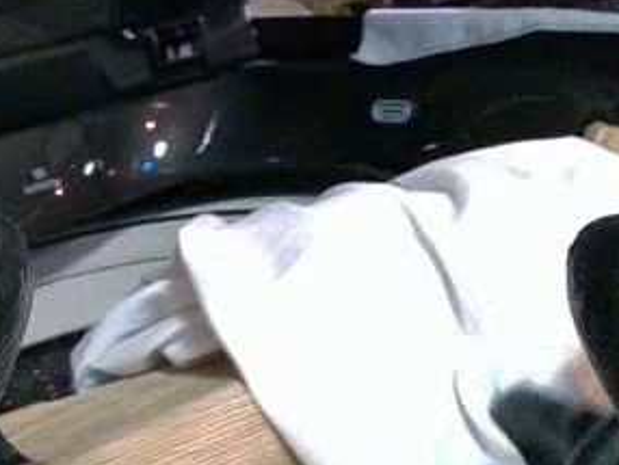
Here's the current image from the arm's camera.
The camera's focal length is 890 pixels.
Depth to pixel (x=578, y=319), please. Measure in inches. 4.2 inches
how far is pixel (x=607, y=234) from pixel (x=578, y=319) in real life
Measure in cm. 1.3 centimeters
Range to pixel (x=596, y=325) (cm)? 10.2 centimeters
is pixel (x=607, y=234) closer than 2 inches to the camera No
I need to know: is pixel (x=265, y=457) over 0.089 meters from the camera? Yes
